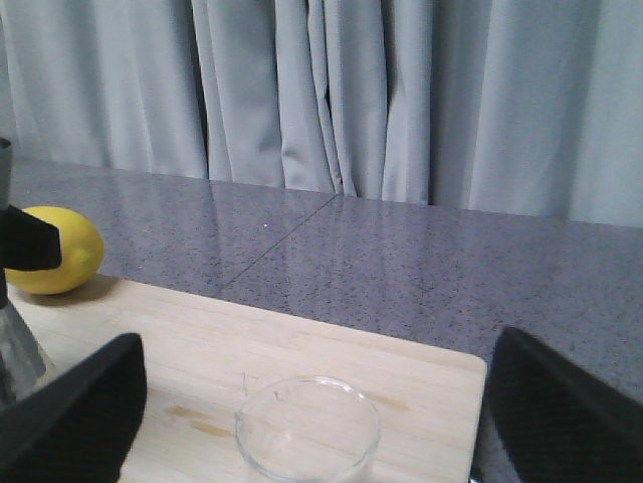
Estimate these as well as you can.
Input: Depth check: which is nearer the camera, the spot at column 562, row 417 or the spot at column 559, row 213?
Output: spot at column 562, row 417
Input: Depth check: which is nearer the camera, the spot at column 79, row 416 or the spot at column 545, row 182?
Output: spot at column 79, row 416
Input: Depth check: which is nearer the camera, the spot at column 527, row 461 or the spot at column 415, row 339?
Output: spot at column 527, row 461
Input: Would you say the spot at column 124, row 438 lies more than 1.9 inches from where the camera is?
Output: Yep
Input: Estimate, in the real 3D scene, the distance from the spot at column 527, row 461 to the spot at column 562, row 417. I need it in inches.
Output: 0.7
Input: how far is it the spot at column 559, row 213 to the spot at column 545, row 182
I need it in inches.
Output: 1.7
